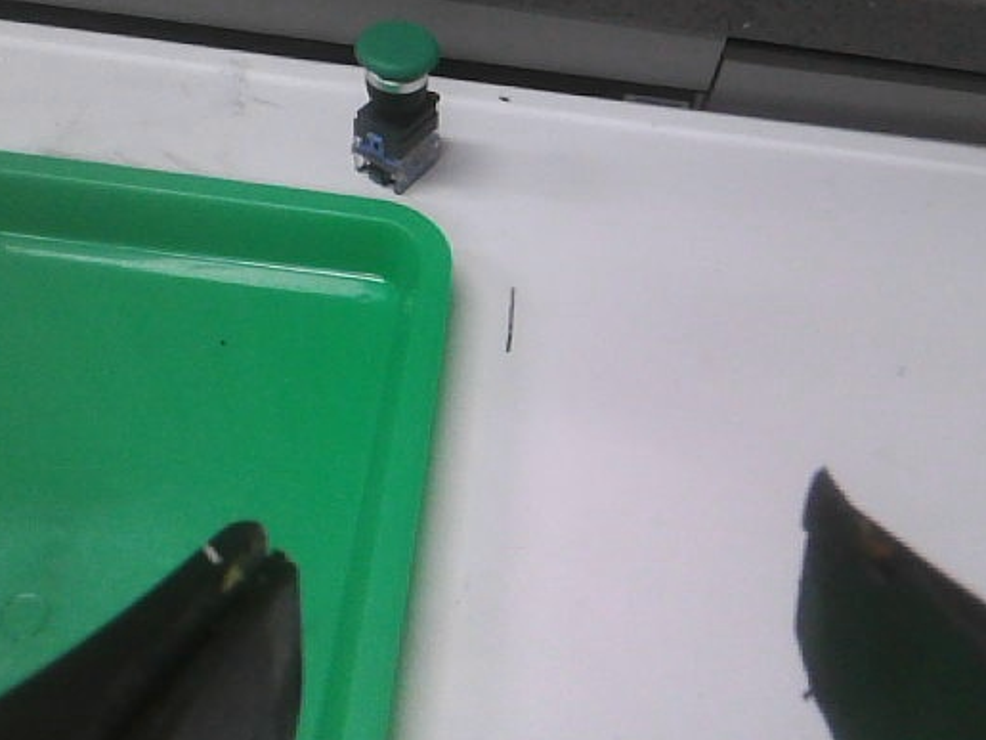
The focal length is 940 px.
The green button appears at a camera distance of 428 mm.
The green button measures 37 mm across.
